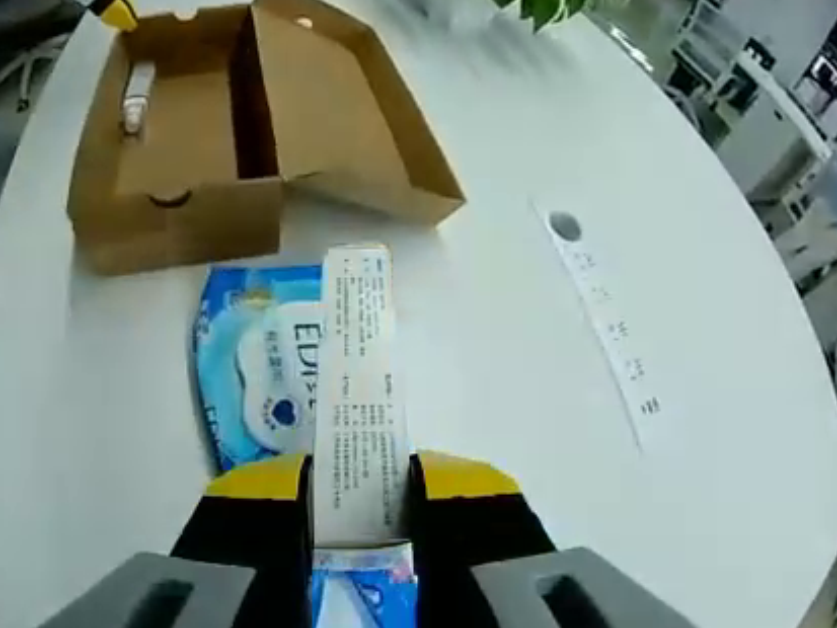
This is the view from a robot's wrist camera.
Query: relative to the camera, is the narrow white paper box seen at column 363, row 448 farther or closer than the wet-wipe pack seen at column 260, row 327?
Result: closer
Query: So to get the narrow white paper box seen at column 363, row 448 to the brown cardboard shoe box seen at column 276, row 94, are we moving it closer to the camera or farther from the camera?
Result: farther
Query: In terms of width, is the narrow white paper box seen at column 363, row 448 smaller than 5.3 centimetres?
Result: yes
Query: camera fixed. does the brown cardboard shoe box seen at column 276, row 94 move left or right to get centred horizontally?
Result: right
